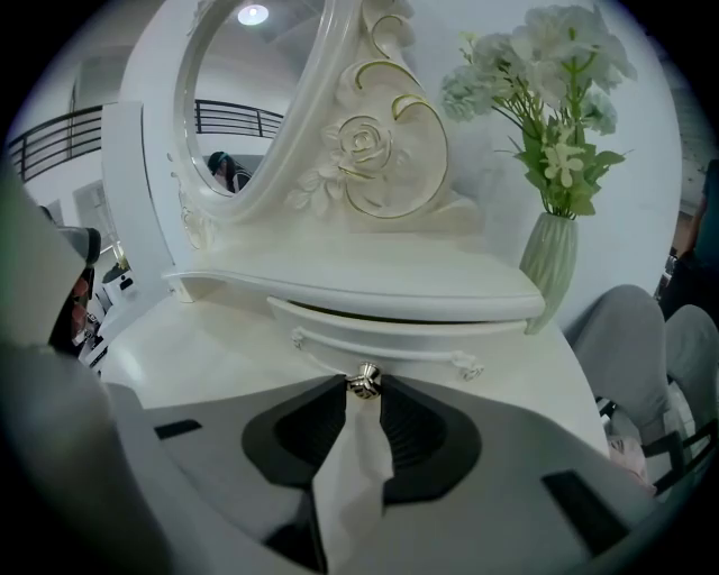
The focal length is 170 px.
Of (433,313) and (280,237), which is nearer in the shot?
(433,313)

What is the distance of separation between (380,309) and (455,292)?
4.1cm

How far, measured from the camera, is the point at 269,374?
0.156m

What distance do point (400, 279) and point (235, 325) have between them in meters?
0.268

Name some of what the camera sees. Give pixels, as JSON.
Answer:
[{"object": "small curved drawer", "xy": [422, 343]}]

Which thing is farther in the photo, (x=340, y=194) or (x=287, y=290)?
(x=340, y=194)

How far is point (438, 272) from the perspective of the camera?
0.334 ft

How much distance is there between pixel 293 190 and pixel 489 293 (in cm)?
25.3

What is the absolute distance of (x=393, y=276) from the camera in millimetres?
103

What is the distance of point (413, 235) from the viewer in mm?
182

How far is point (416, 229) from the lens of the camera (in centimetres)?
18.2

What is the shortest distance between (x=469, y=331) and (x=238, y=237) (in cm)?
39.9

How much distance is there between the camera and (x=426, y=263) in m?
0.116

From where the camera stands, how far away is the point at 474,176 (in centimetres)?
13.4

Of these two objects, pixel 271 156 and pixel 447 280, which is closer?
pixel 447 280

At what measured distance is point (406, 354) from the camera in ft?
0.326

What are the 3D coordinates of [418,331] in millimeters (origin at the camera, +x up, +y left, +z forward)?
(-24, -32, 94)

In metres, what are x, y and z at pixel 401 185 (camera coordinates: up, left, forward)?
(0.110, -0.042, 0.161)
